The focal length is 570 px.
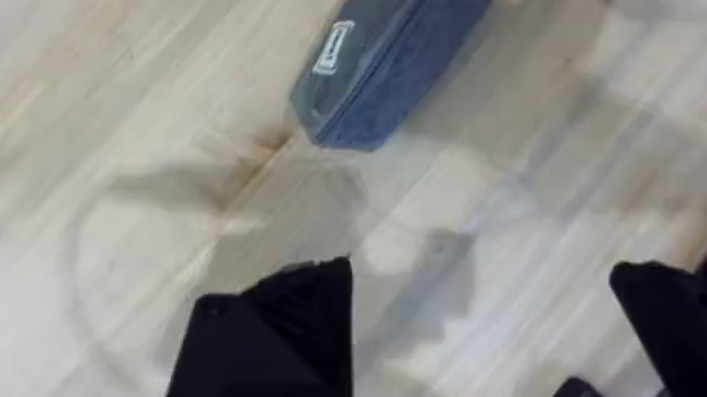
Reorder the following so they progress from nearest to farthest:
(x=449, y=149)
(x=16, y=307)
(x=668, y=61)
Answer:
(x=16, y=307) < (x=449, y=149) < (x=668, y=61)

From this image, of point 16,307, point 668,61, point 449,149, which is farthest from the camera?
point 668,61

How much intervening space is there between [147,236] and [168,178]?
0.043 m

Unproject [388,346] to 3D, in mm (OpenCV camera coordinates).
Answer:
(26, 111, 421)

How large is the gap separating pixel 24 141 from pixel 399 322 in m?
0.289

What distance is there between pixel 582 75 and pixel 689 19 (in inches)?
4.35

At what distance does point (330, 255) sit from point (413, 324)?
0.270ft

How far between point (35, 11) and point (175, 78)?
3.92 inches

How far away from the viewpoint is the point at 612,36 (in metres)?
0.468

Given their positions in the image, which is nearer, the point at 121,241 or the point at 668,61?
the point at 121,241

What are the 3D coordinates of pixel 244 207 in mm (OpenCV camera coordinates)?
(-78, 6, 407)

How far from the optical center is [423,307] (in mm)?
427

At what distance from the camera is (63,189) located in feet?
1.266

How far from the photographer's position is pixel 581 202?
1.495ft

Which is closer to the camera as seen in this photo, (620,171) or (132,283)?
(132,283)

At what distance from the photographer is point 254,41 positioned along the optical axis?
0.415m

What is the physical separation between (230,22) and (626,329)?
1.272ft

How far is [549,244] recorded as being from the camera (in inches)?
17.66

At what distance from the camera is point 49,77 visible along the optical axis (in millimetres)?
389

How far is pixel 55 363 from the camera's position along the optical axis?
37.8 centimetres

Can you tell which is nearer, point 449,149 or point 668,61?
point 449,149

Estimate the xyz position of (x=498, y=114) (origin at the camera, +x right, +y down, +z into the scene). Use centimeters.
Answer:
(11.2, -6.4, 44.6)

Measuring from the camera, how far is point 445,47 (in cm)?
39.1
